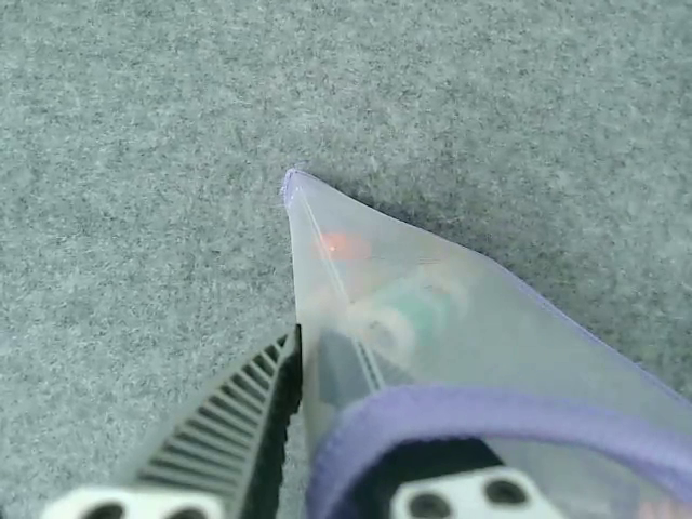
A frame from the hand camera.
(1) Determine the additional camera distance of the spot at 597,79 over the spot at 381,493.
Solution: 248 mm
(2) Range to the spot at 581,320?
Solution: 293 mm
(3) what depth is the spot at 474,108 at
Solution: 320 mm
